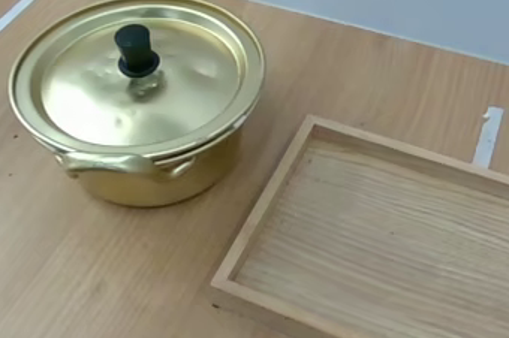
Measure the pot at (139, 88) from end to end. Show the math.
Real span ~ 16.6 cm
Edge pixels: (77, 12), (225, 173)
Span in the image = sqrt((225 - 77)**2 + (173 - 12)**2) = 219 px
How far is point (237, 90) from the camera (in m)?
0.379
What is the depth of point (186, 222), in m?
0.405
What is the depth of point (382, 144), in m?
0.411
